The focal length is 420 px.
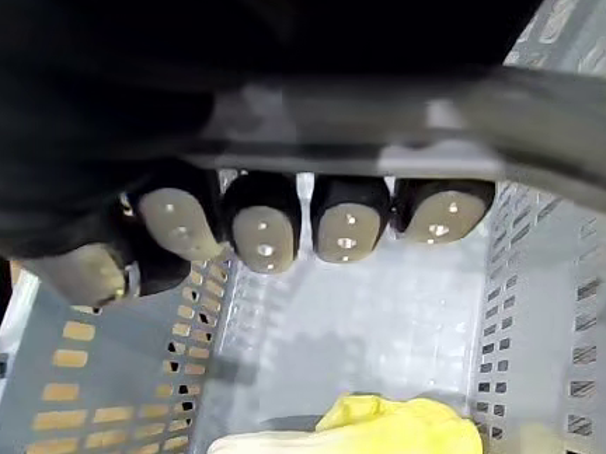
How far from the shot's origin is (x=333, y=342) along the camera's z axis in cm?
32.3

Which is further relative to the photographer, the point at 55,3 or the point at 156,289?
the point at 156,289

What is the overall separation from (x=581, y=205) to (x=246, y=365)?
30.0 cm

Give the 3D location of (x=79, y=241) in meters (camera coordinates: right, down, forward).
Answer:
(-0.040, 0.003, 0.073)

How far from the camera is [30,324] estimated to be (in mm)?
167

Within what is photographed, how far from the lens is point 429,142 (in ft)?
0.21

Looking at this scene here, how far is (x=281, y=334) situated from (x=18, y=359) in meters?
0.20

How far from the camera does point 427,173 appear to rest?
0.224 feet

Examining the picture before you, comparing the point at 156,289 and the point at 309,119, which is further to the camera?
the point at 156,289

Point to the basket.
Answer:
(98, 415)

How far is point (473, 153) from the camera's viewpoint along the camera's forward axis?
0.209 feet

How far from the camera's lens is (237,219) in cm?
8.1

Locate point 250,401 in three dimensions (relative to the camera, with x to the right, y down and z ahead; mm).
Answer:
(-41, 138, 319)

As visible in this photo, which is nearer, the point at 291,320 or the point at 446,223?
the point at 446,223

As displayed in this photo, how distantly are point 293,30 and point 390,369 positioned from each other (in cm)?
29.2

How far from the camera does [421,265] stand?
33.3 cm

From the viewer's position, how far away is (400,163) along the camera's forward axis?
0.218 feet

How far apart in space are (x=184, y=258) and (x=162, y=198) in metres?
0.02
